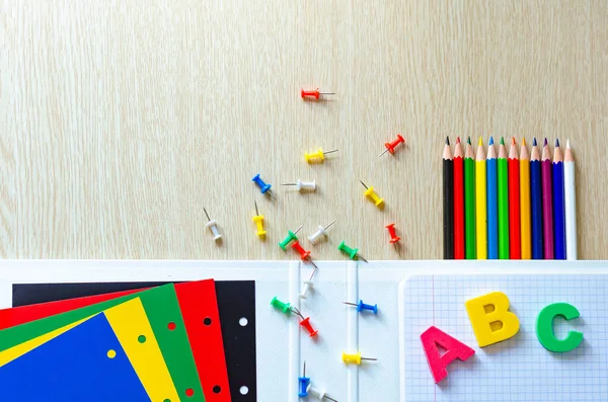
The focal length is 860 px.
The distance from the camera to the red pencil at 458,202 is 583 mm.
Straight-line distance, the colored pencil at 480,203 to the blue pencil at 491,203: 8 mm.
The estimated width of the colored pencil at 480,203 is 7 mm.
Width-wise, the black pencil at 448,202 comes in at 6 mm.
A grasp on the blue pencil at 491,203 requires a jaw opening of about 6 mm.
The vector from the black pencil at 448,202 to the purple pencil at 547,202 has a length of 69 mm.
